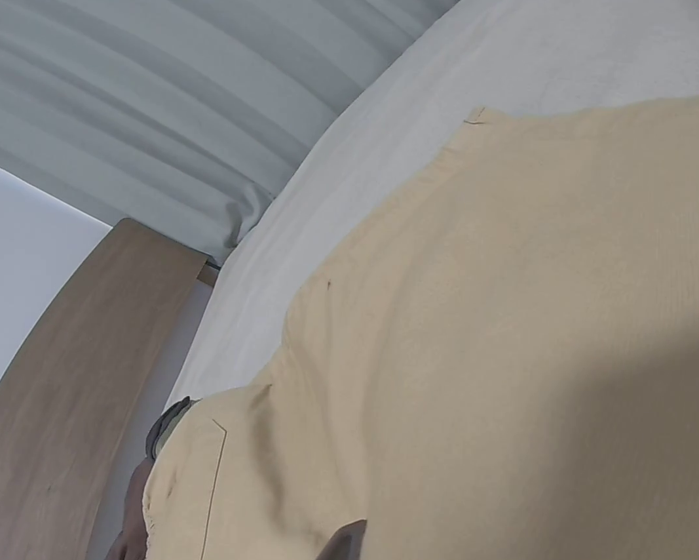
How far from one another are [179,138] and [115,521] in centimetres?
116.7

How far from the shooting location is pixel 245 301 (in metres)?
0.569

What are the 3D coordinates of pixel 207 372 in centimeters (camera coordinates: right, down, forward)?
(-25.8, 15.8, 57.3)

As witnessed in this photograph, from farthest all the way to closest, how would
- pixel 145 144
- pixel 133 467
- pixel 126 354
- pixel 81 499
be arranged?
pixel 145 144 > pixel 126 354 > pixel 133 467 > pixel 81 499

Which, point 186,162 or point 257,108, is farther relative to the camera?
point 186,162

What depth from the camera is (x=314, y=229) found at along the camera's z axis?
1.431 ft

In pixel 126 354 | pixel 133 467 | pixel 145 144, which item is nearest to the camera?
pixel 133 467

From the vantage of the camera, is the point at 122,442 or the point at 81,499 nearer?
the point at 81,499

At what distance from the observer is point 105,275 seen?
3.501 feet

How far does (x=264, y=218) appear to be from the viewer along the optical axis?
1098mm

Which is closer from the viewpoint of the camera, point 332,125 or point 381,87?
point 381,87

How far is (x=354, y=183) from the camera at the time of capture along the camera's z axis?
399mm

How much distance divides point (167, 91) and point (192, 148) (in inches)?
8.36

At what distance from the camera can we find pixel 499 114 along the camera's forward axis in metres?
0.204

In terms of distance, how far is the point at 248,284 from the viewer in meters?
0.645

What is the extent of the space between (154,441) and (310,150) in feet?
3.136

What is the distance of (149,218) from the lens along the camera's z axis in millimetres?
1231

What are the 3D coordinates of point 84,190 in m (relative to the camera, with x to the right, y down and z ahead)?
(-1.009, -0.381, 1.139)

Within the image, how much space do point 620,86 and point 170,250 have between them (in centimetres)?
144.1

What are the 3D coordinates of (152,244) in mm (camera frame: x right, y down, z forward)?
(-771, -159, 1266)

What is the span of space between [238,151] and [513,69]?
106.9 centimetres

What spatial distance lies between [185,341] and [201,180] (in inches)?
22.37

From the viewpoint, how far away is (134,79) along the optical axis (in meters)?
0.958
